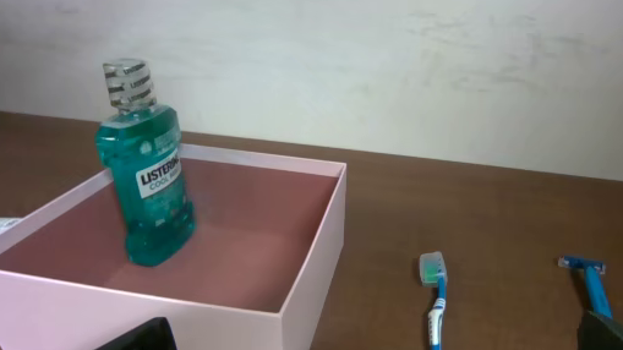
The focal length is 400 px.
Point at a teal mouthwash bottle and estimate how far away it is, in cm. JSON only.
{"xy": [138, 137], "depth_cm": 30.6}
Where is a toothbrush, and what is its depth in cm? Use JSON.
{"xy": [432, 262], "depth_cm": 37.3}
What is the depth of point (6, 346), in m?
0.252
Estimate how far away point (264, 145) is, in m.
0.631
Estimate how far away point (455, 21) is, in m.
0.530
